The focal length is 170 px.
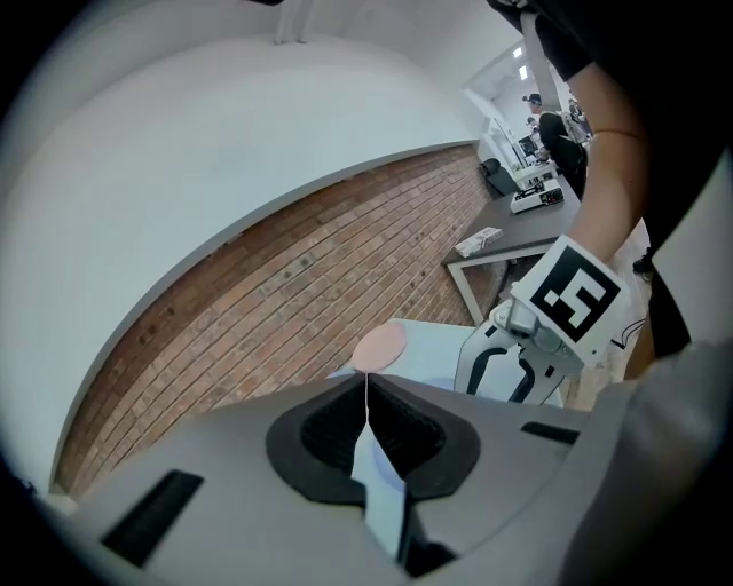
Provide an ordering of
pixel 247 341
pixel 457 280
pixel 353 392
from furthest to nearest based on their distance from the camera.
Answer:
pixel 457 280 → pixel 247 341 → pixel 353 392

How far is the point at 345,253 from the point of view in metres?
0.818

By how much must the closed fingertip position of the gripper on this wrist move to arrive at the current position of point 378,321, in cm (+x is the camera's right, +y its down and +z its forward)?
(5.2, 11.2, 76.2)

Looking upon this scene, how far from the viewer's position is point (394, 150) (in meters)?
0.836

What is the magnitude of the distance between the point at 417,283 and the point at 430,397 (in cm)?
98.5

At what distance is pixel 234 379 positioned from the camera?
55.4 cm

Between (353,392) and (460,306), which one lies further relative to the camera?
(460,306)

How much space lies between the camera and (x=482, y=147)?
169.2 centimetres

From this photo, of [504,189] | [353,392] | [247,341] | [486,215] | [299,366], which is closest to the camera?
[353,392]

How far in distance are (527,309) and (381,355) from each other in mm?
577

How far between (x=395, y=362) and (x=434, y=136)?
1610 mm

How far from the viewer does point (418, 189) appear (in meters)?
1.112

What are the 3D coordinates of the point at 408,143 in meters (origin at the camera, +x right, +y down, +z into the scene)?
(0.265, -0.929, 0.902)

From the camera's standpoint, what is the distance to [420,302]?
3.338 feet

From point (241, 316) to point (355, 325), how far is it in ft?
1.632

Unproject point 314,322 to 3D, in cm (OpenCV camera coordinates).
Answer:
(-22.6, 14.5, 72.3)

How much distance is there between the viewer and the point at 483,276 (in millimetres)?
1406

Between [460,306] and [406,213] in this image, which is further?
[460,306]

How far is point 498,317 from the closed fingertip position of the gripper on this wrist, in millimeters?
129

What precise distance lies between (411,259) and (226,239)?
928mm

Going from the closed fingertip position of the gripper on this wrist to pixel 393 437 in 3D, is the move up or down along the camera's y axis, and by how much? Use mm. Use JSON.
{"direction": "down", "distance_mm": 30}

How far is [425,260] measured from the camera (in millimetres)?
1064

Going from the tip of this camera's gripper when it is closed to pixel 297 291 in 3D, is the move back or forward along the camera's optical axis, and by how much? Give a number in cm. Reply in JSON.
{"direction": "forward", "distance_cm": 59.2}

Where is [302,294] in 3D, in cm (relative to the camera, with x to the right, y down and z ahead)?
(-27.1, 2.6, 71.2)

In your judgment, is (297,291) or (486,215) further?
(486,215)

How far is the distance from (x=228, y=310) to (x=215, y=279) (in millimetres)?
133

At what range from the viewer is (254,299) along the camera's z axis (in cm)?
62.2
